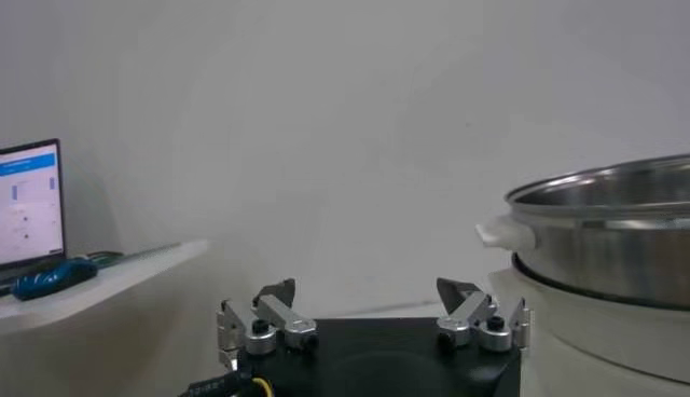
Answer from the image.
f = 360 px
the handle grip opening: 2.1 inches.
